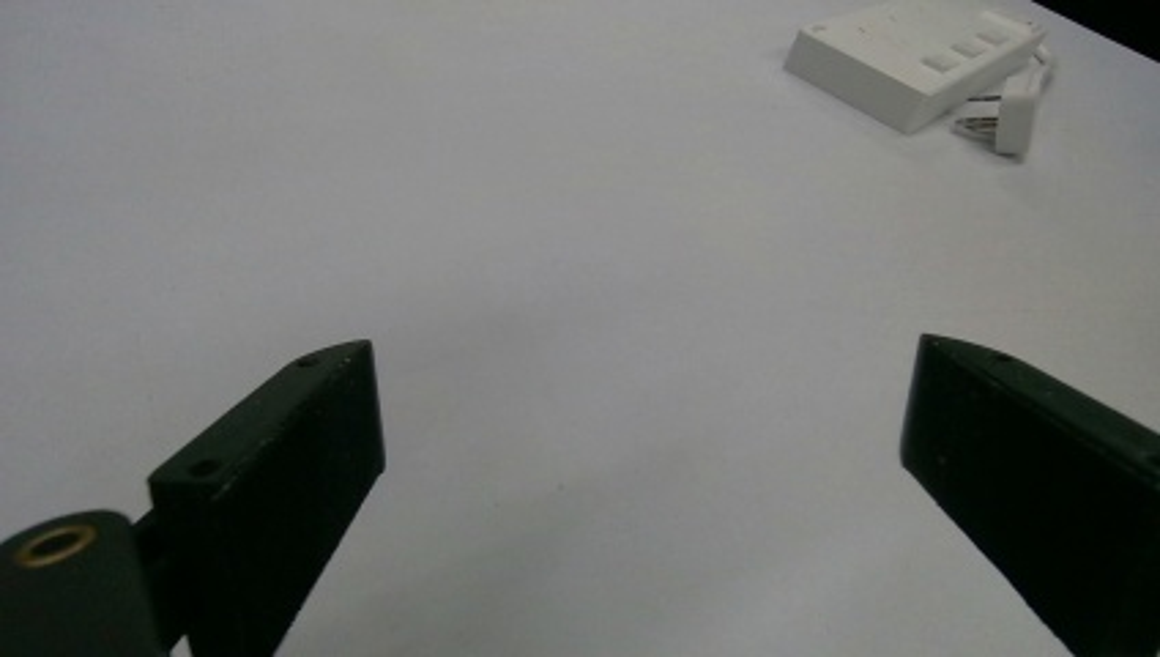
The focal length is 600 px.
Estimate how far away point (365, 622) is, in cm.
12.9
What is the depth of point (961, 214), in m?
0.282
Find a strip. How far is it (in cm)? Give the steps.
Pixel: (909, 53)
Edge pixels: (797, 36), (1042, 90)
Apparent size = √((1042 − 797)² + (90 − 36)²) = 251 px
True size ≈ 13.3 cm
Distance from the camera = focal length × true size / apparent size = 600 × 13.3 / 251 = 31.8 cm
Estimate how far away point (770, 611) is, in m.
0.143
